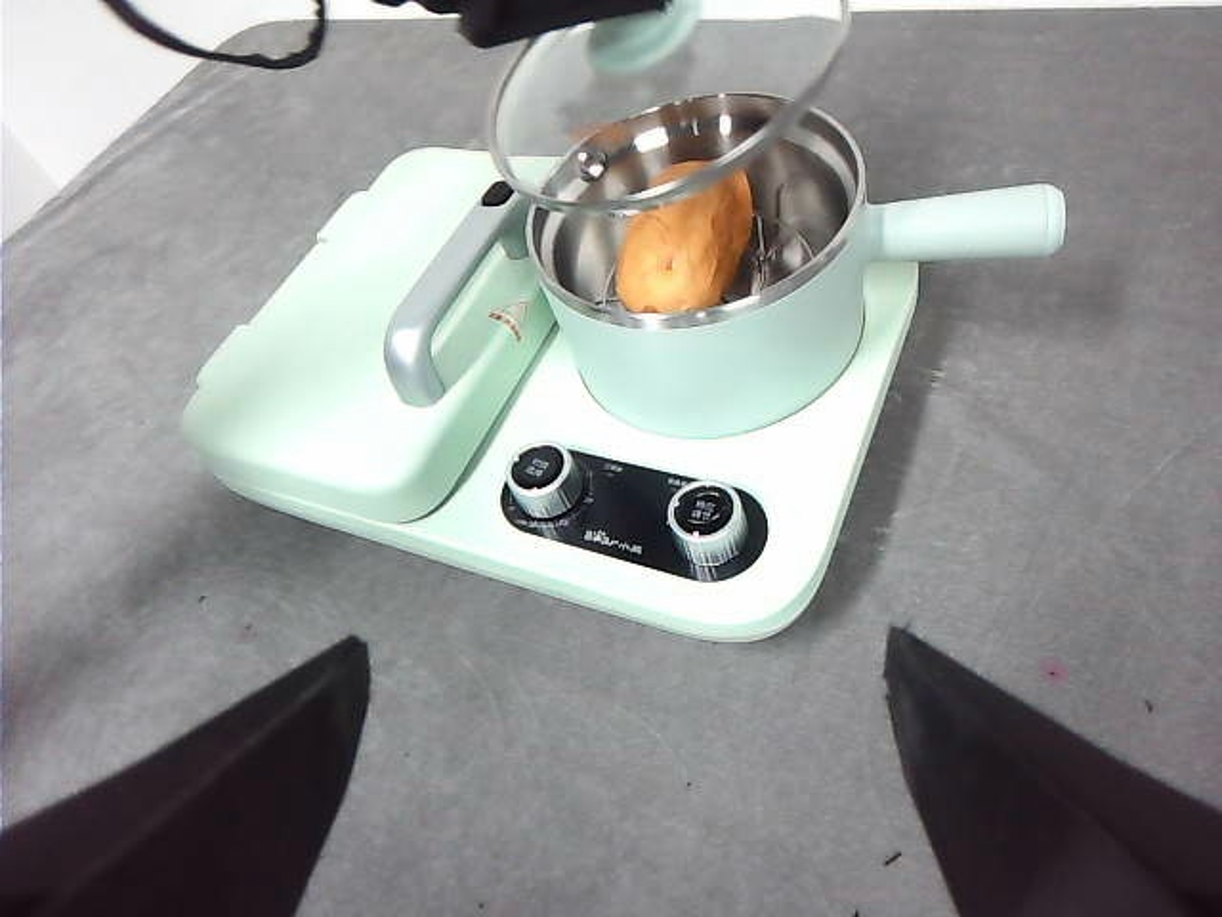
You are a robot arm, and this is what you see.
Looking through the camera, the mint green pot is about 37.5 cm away.
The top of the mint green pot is 13.9 cm above the tabletop.
